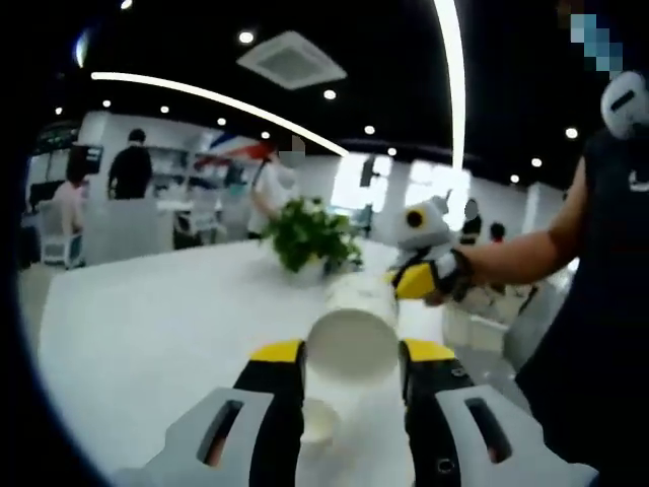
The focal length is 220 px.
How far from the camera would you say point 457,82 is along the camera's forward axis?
56.14 inches

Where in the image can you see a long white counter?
[153,325]

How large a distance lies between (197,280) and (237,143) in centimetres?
551.2

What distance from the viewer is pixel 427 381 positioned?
70 mm

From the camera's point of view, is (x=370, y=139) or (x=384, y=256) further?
(x=370, y=139)

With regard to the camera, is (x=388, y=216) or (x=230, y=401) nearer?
(x=230, y=401)

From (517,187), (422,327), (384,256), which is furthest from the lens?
(517,187)

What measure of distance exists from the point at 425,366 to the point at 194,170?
5.503 meters

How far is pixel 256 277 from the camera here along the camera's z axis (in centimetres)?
80.1

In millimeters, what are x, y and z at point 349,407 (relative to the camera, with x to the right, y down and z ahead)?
(7, 292, 322)

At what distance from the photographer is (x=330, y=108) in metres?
3.749

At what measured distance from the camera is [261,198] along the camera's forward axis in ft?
4.693

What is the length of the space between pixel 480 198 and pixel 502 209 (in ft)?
2.138

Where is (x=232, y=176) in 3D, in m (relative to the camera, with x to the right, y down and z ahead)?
(-2.689, -1.739, 4.428)

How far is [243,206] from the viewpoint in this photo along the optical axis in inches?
116.64

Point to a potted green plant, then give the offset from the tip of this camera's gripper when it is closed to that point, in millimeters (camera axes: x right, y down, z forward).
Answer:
[307,235], offset (-126, -95, 599)

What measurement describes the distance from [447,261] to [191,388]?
465 millimetres

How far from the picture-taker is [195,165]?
3843mm

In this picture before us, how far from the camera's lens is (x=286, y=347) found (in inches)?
3.91

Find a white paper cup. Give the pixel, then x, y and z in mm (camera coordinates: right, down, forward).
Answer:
(351,347), at (3, 59, 120)
